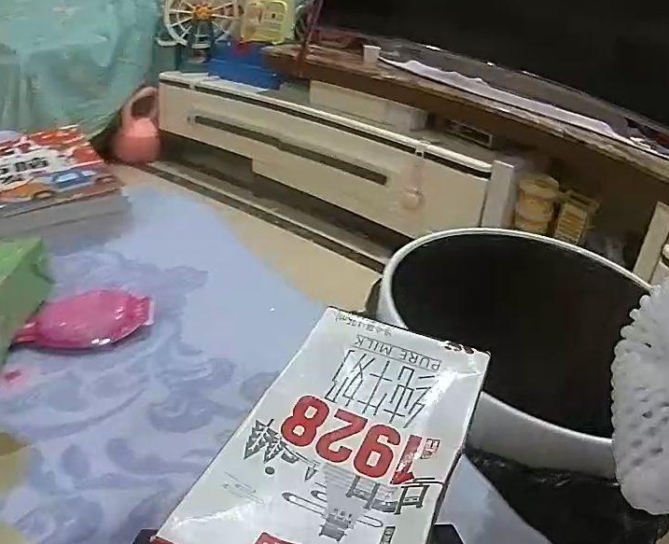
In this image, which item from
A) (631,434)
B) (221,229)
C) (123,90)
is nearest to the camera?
(631,434)

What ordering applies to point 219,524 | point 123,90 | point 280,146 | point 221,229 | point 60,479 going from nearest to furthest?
point 219,524, point 60,479, point 221,229, point 280,146, point 123,90

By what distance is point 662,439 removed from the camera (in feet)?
0.49

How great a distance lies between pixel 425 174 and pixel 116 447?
1.20 metres

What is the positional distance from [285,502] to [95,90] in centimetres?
186.3

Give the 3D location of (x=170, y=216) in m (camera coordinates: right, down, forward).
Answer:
(-0.115, -0.042, 0.400)

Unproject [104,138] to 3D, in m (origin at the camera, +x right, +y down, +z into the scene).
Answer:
(-0.767, -0.486, 1.840)

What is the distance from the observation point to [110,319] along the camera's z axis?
26.6 cm

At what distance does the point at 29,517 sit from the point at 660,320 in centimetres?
22.9

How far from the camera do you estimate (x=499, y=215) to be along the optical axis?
4.133 ft

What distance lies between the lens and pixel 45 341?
0.26 m

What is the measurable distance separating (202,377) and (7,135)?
48.2 cm

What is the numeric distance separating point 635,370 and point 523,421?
6.3 centimetres

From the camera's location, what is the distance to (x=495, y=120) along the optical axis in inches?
47.83

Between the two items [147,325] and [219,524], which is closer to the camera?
[219,524]

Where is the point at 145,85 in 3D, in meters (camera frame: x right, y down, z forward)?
(-0.617, -0.655, 1.814)

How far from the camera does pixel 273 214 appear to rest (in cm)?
160.1

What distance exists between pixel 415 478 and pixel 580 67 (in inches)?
52.59

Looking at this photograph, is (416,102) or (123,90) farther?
(123,90)

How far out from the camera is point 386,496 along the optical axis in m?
0.10

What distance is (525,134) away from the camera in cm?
118.3

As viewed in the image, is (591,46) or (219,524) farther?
(591,46)

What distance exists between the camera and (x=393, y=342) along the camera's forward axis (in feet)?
0.47
